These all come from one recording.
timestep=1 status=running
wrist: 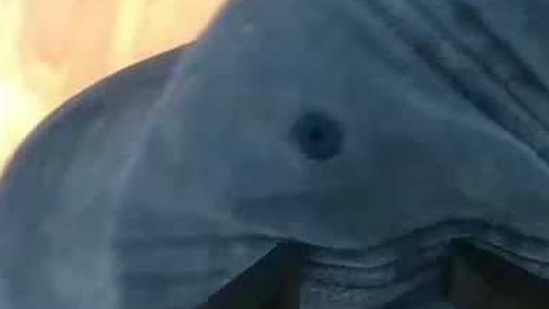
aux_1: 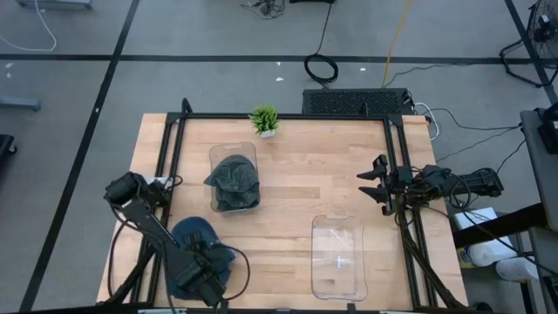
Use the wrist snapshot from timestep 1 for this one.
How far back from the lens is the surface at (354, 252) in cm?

10.3 centimeters.

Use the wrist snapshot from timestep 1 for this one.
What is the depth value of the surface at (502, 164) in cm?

9.3 centimeters.

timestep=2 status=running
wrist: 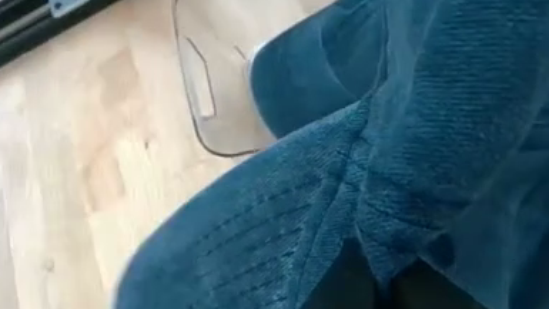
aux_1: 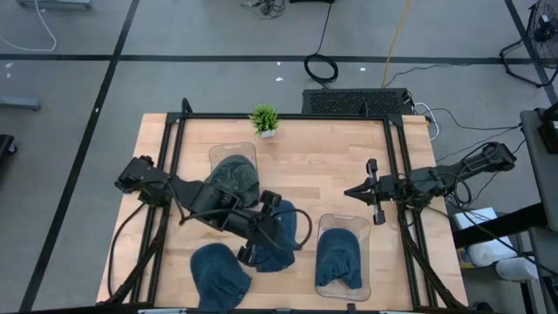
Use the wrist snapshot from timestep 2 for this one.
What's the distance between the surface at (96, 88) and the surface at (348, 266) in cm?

50.6 centimeters.

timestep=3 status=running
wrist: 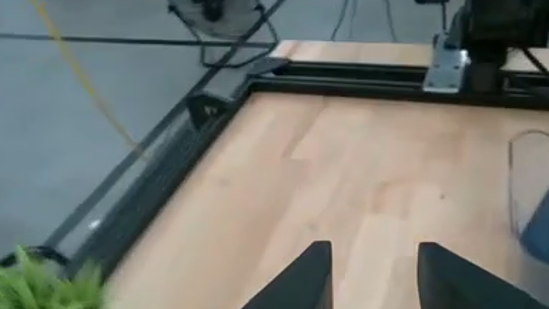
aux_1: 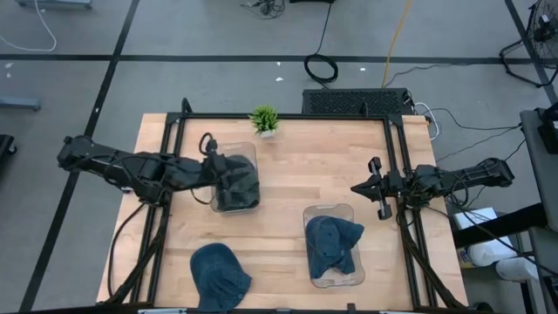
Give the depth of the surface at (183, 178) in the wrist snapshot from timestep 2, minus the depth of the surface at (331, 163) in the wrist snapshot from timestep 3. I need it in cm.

-15.4 centimeters.

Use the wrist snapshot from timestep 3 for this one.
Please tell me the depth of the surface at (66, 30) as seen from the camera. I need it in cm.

372.2 centimeters.

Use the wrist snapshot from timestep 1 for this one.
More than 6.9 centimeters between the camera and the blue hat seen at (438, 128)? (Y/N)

Y.

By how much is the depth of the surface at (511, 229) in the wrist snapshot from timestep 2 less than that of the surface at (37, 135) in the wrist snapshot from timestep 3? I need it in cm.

244.8 centimeters.

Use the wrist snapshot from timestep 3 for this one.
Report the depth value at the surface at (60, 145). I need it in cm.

244.6 centimeters.

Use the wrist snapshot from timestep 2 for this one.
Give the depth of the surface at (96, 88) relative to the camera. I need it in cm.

53.8 centimeters.

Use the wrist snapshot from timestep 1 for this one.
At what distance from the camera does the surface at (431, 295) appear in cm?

10.3 centimeters.

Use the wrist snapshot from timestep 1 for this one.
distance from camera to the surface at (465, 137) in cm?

9.5 centimeters.

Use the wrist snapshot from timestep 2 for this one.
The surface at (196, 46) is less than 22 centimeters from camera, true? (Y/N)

N.

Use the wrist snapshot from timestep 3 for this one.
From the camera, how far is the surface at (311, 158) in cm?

62.9 centimeters.

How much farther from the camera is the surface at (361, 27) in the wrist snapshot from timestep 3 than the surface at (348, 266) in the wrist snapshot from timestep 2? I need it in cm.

275.4 centimeters.

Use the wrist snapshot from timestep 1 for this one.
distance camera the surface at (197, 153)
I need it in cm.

11.0 centimeters.

